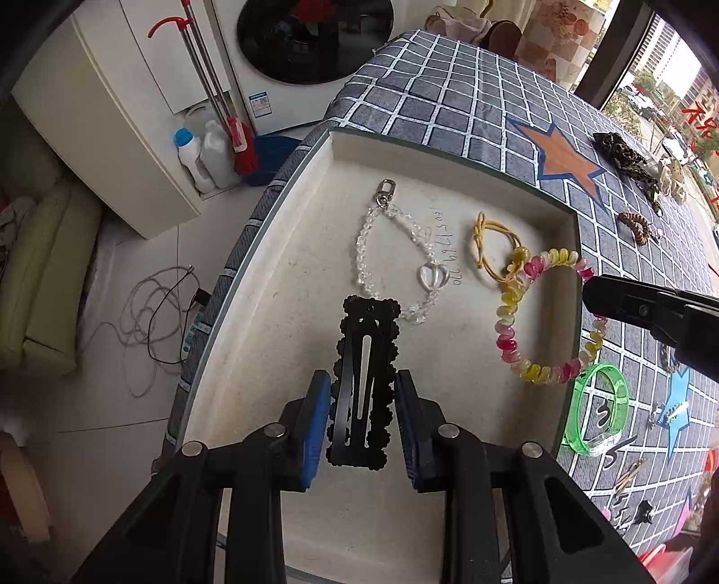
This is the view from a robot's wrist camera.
Checking: how far is the spot at pixel [411, 309] from my camera right now? Use metres. Tell me briefly. -> Approximately 0.174 metres.
How far is the spot at pixel [383, 252] away from the spot at pixel [410, 367]? Use metres. Tell me briefly. -> About 0.078 metres.
how far between the spot at pixel [263, 464] and the spot at pixel [515, 156]
Use metres. Tell me briefly. -> The distance is about 0.319 metres.
From where this photo was taken, how far away is the spot at pixel [263, 464]? Use metres. Tell me briefly. -> I'd say 0.063 metres.
the depth at the spot at pixel [410, 367]? Use metres. Tell me briefly. -> Estimated at 0.164 metres.
how far between the spot at pixel [152, 273] and the spot at pixel [411, 309]
Use metres. Tell me briefly. -> Around 1.023 metres, point to point.
Out of the spot at pixel [515, 156] and the spot at pixel [152, 273], which one is the farther away? Tell me briefly. -> That's the spot at pixel [152, 273].
Camera-to-spot at pixel [383, 252] range? Use metres. Tell me briefly. -> Roughly 0.186 metres.
